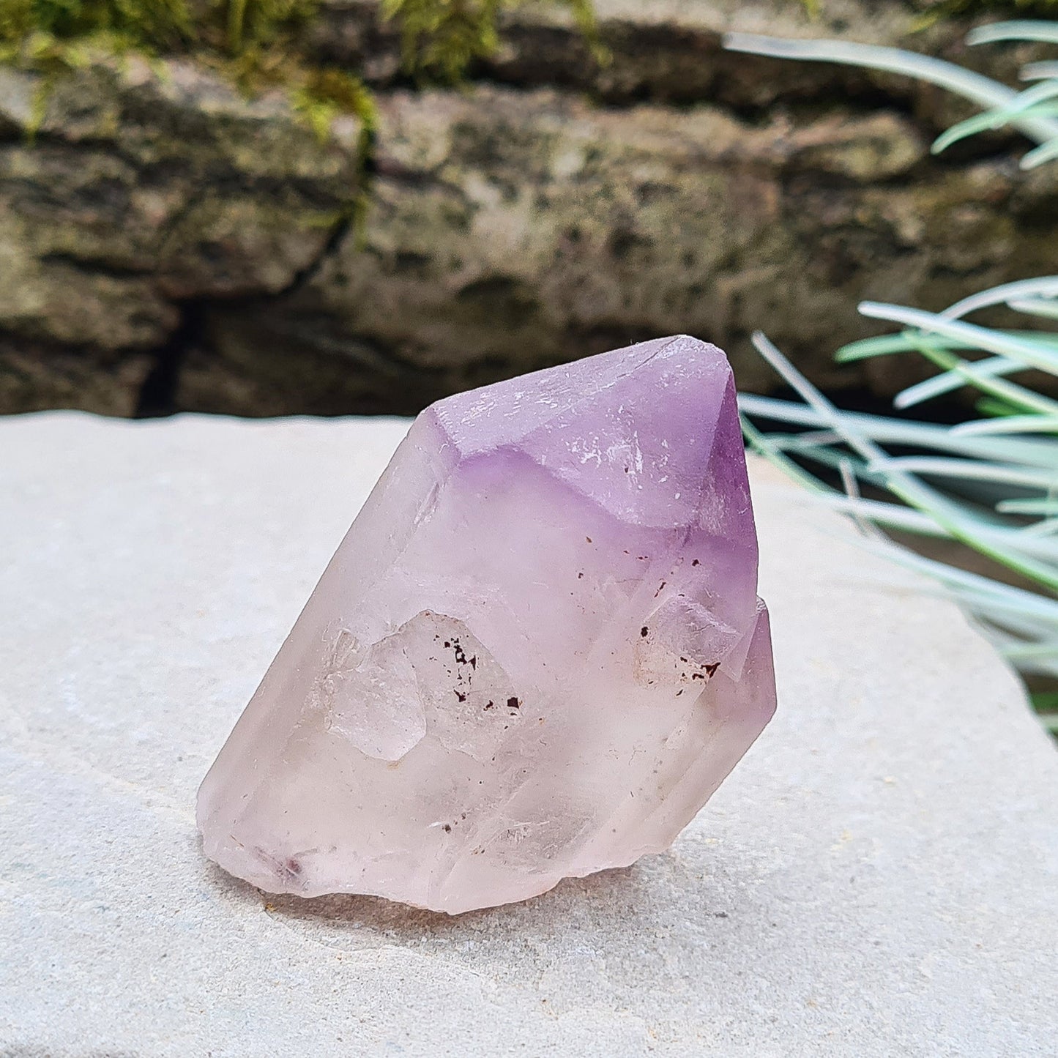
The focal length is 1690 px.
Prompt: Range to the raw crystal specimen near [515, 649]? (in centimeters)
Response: About 13.4 centimeters.

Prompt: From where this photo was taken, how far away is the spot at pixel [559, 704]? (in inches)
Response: About 5.3 inches.

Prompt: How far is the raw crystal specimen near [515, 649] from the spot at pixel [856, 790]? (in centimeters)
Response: About 5.4 centimeters.

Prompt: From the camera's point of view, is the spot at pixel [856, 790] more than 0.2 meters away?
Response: No.

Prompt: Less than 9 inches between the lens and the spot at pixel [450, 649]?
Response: Yes.

